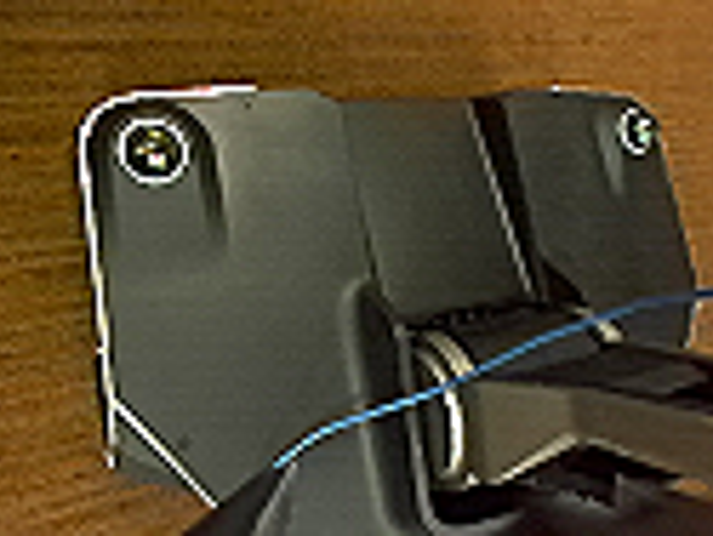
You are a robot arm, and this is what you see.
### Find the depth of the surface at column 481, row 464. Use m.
0.368 m

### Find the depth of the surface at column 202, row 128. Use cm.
45.0 cm

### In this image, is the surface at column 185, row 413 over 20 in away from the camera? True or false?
False

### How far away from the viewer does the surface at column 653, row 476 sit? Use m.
0.290 m

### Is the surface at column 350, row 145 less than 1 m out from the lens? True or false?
True

